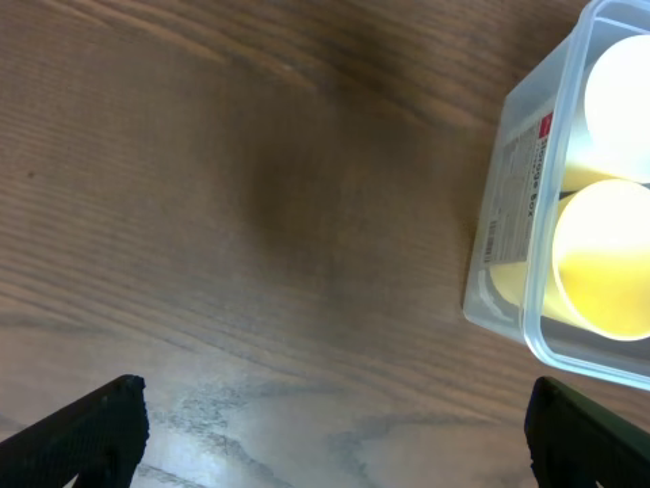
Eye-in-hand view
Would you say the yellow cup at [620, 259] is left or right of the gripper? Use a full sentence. In this image, the yellow cup at [620, 259] sits on the gripper's right.
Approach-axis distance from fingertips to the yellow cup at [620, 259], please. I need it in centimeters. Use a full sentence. Looking down the gripper's axis, the fingertips are behind the yellow cup at [620, 259] by 14.2 cm.
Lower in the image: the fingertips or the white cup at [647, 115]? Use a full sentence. In the image, the fingertips appear lower than the white cup at [647, 115].
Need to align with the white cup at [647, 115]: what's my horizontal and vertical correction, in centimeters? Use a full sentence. To line the gripper up with the white cup at [647, 115], it should move 16.2 cm right and 3.3 cm up.
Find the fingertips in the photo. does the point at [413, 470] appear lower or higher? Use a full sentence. In the photo, the point at [413, 470] appears lower than the fingertips.
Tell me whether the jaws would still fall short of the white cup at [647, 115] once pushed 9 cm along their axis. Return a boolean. true
